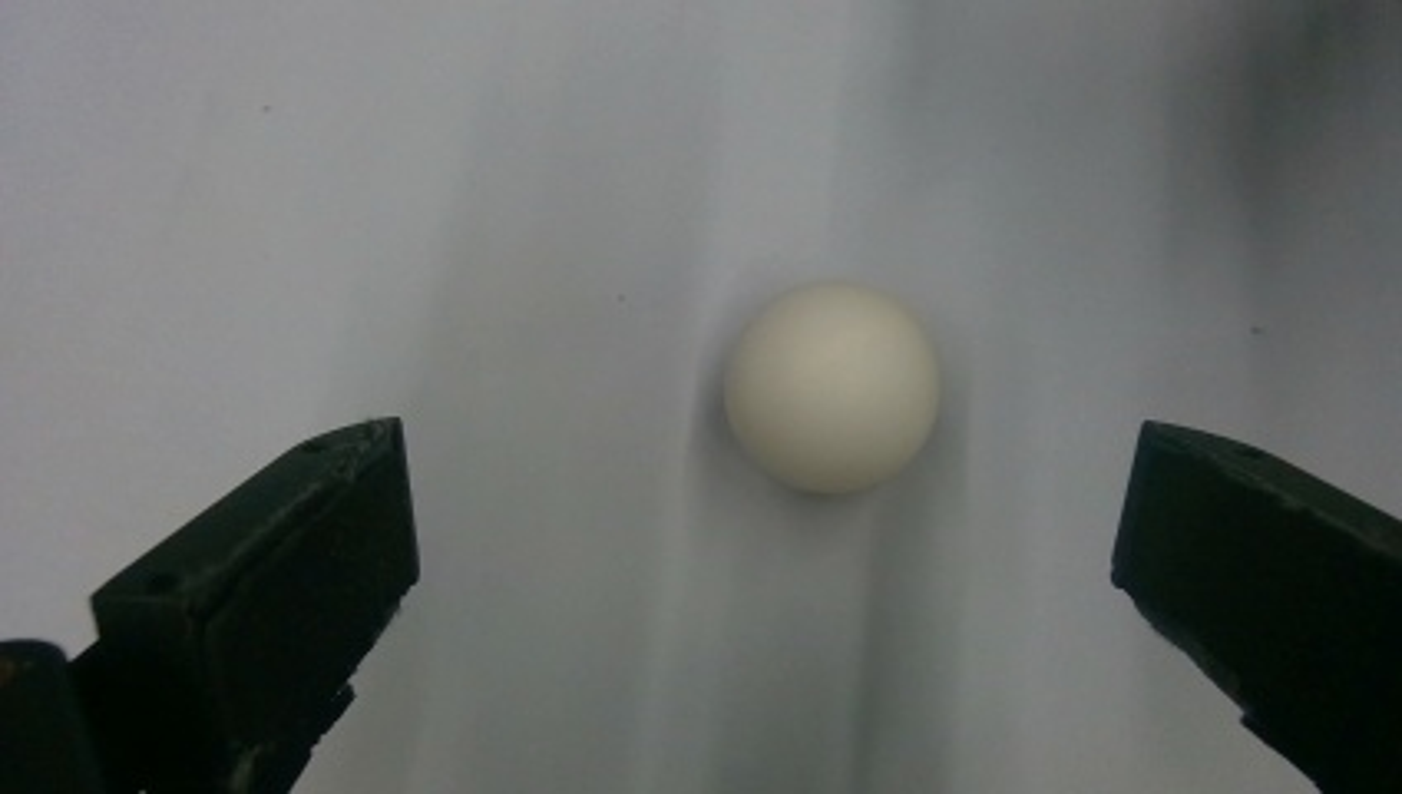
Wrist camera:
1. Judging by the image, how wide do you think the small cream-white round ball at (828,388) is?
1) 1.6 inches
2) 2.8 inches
1
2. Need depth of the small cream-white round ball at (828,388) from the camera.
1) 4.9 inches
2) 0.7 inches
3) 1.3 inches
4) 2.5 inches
1
